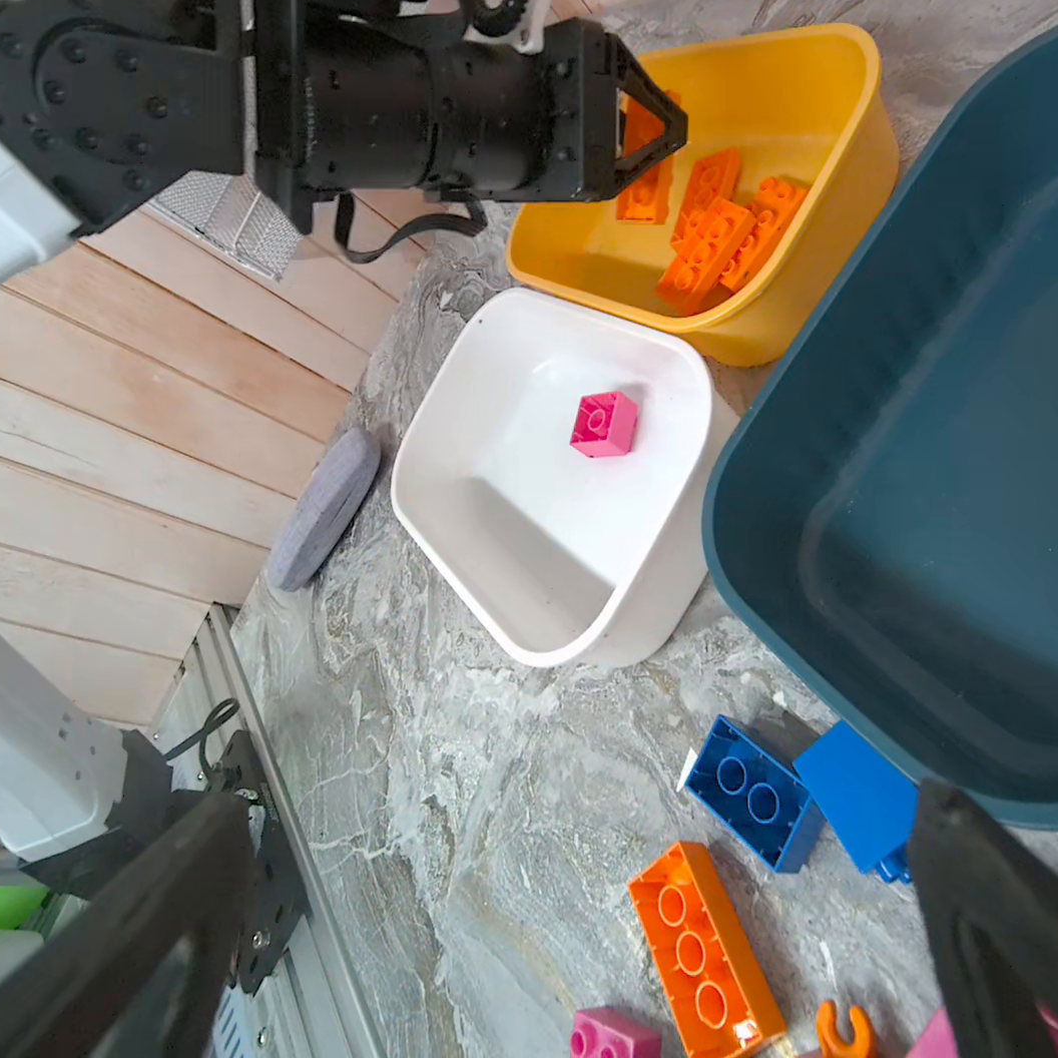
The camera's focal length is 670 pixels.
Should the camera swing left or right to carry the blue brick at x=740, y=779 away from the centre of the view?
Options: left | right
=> left
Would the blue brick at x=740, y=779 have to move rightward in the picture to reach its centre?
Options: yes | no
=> no
